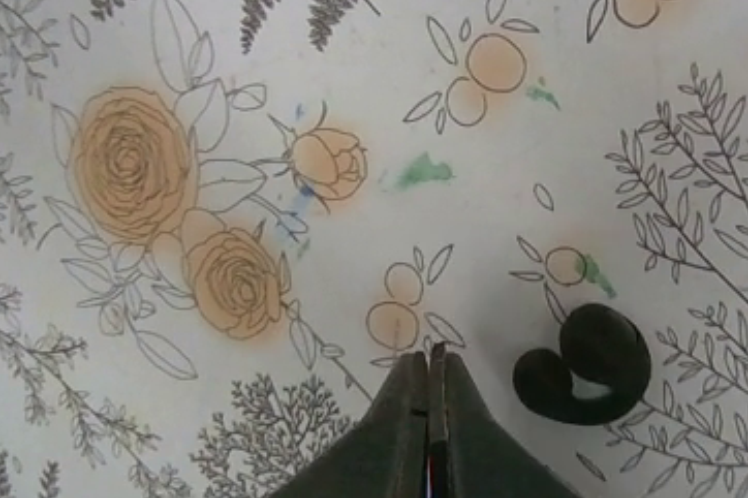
Tell me the width of the black earbud at (606, 350) in the real world.
Answer: 1.9 cm
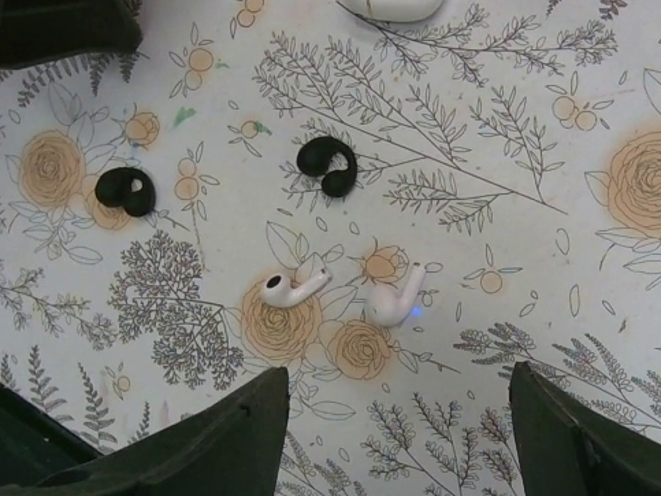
Tell me the width of the black curved earbud at (316, 154) in the real world.
Answer: 1.8 cm
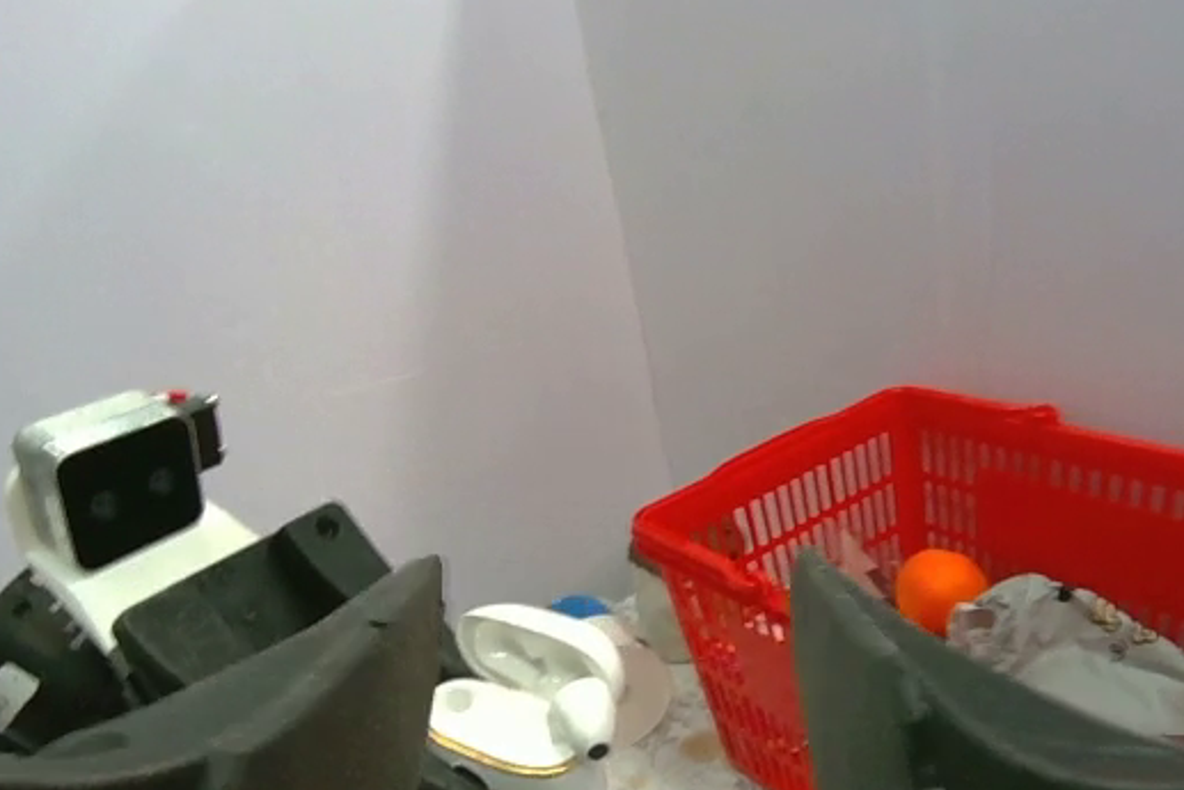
Tell me the width of the white earbud at (582, 706) in the real world.
Answer: 1.4 cm
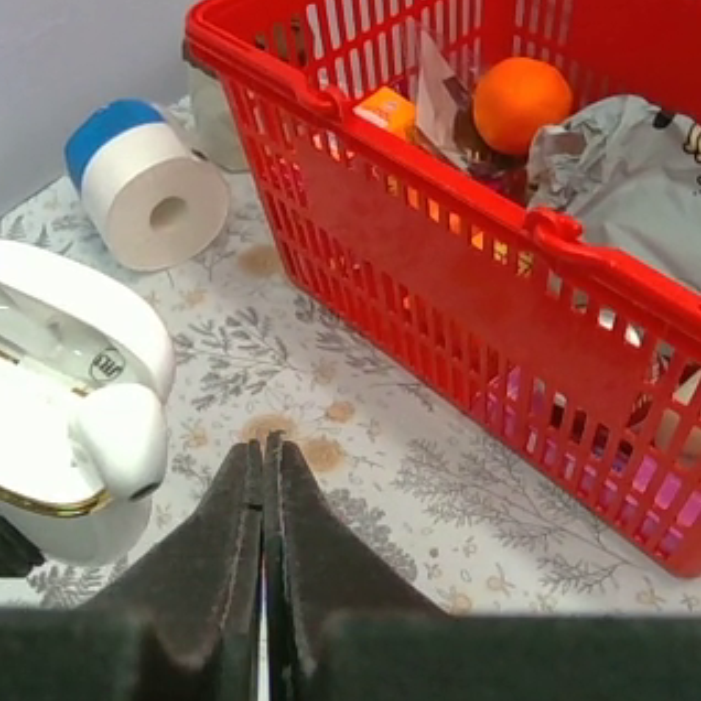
Tell me the width of the roll at (153, 197) in the real world.
Answer: 9.5 cm
